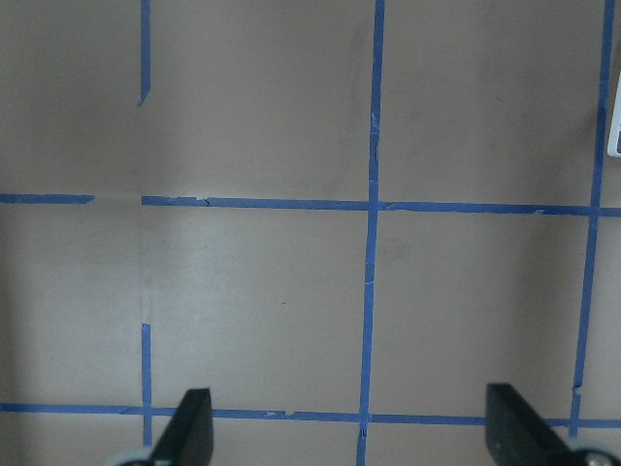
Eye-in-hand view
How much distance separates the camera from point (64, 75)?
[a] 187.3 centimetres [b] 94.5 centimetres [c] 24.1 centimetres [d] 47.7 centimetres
d
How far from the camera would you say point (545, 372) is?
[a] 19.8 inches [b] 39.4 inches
a
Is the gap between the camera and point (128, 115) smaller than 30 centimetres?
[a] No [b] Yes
a
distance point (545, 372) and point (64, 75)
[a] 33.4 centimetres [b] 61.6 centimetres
b
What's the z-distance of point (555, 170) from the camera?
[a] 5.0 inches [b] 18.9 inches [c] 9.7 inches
b
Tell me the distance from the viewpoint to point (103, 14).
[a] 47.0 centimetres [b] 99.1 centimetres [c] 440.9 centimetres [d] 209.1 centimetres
a
